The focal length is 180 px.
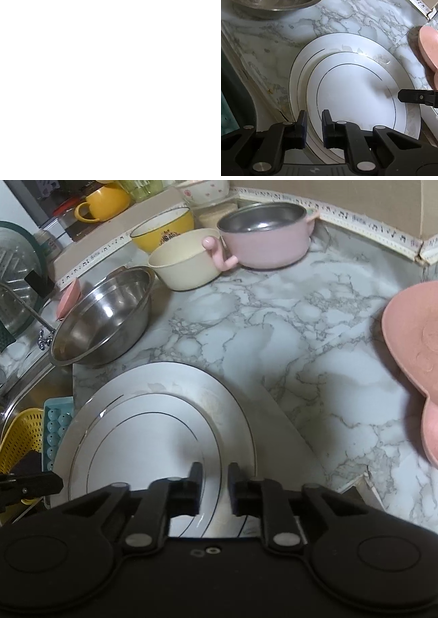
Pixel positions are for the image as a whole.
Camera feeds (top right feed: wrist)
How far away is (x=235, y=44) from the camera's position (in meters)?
0.216

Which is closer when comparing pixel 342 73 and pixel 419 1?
pixel 342 73

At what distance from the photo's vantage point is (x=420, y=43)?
0.368 meters

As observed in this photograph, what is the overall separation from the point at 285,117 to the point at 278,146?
13.9 centimetres

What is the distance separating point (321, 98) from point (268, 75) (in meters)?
0.073

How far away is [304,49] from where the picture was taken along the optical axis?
21.8 centimetres

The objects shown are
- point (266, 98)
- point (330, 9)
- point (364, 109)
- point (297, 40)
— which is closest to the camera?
point (266, 98)

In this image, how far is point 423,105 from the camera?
1.099 feet

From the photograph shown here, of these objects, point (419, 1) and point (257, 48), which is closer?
point (257, 48)

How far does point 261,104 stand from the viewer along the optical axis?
0.713 ft

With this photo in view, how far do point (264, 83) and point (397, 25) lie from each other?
361 mm

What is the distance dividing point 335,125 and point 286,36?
190 millimetres

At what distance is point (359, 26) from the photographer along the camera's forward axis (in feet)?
1.103

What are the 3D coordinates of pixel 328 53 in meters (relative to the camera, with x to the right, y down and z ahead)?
(-0.002, -0.047, 0.240)

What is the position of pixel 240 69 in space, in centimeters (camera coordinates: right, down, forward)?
(-12.0, -2.4, 22.0)

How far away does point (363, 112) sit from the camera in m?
0.235

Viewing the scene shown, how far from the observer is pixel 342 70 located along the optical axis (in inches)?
9.63
